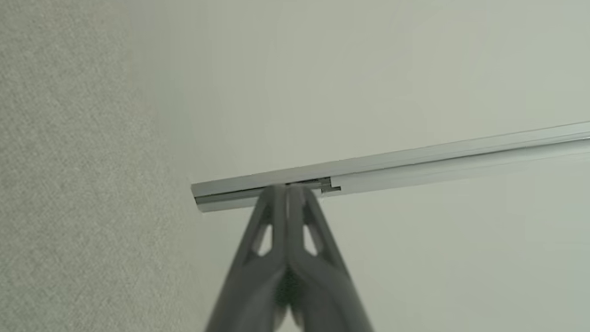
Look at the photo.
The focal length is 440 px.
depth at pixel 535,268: 82.9 centimeters
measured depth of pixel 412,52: 66.8 centimeters
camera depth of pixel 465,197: 77.5 centimeters
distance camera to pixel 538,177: 74.7 centimeters
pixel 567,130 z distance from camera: 70.4 centimeters
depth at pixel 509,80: 67.8 centimeters
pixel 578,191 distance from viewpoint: 75.2 centimeters
